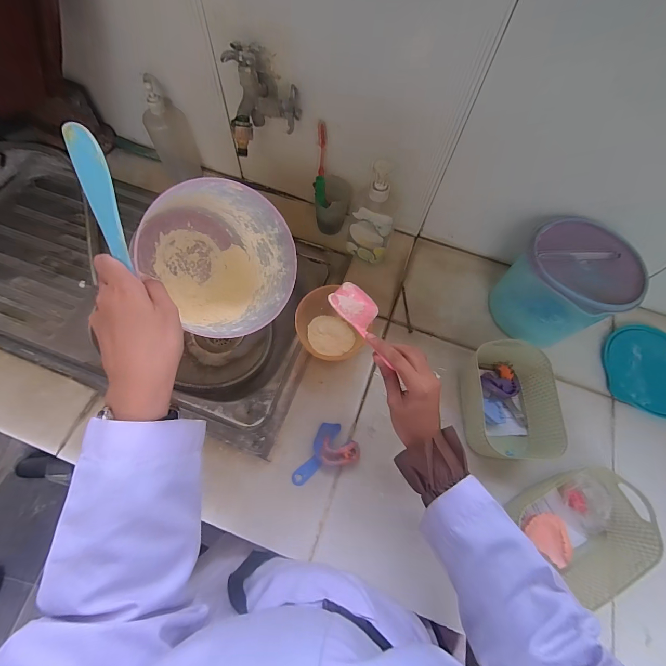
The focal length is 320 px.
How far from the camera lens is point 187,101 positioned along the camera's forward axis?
616mm

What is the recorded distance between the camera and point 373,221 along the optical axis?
1.788ft

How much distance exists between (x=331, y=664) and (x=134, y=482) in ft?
0.59

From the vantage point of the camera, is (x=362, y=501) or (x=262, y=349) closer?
(x=362, y=501)

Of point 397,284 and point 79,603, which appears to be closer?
point 79,603

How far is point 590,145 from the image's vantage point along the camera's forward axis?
1.998 feet

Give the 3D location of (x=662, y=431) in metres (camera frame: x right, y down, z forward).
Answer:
(0.540, 0.162, 0.535)

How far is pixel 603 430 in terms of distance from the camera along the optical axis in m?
0.54

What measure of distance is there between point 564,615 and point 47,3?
899 millimetres

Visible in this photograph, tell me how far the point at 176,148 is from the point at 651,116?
83.5 cm

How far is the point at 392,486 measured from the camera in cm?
47.9

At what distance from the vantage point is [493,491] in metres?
0.49

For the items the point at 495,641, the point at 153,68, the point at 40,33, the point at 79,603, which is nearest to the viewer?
the point at 79,603

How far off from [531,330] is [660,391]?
0.26m

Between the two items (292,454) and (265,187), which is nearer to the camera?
(292,454)

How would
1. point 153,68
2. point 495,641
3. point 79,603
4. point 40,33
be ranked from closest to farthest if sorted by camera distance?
point 79,603 < point 495,641 < point 40,33 < point 153,68

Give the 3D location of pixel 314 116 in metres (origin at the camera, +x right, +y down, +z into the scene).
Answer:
(-0.031, -0.364, 0.547)

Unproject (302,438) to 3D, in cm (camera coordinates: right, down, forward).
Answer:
(-4.7, 16.4, 50.4)

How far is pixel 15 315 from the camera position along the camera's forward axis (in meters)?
0.56

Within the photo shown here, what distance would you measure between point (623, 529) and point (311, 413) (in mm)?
462

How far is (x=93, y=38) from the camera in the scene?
21.19 inches

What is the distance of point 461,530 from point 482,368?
11.73 inches

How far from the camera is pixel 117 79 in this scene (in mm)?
594
